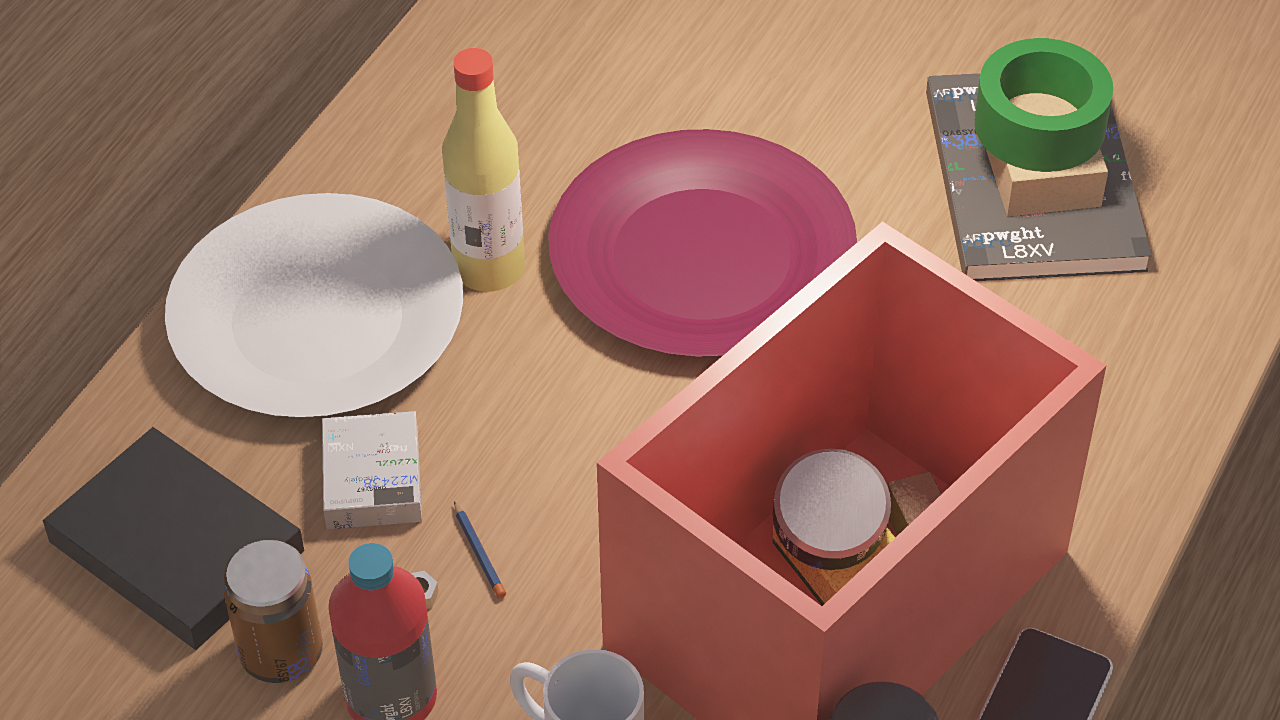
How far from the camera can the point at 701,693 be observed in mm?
1788

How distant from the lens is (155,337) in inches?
80.91

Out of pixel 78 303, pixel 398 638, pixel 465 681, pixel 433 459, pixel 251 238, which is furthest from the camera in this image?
pixel 78 303

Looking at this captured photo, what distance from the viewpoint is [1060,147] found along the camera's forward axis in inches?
81.05

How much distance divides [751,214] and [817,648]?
59.6cm

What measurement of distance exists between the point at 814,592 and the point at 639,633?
0.153 meters

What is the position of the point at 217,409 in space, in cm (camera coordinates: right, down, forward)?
(-33.5, 3.9, 200.6)

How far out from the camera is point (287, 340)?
6.715 ft

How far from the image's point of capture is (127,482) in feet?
6.309

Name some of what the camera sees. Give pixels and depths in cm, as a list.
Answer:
- bottle (382,639): 172.4 cm
- plate (695,237): 211.6 cm

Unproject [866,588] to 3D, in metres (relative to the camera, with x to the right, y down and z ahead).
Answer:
(0.146, 0.147, 1.625)

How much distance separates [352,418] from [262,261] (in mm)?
204

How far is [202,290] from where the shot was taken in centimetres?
206.8

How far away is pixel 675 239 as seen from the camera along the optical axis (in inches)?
83.27

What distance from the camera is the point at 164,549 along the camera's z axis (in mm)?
1882

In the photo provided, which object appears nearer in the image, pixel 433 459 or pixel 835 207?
pixel 433 459

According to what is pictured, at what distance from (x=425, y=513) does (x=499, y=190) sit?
26.4 centimetres

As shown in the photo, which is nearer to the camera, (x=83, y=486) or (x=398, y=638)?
(x=398, y=638)
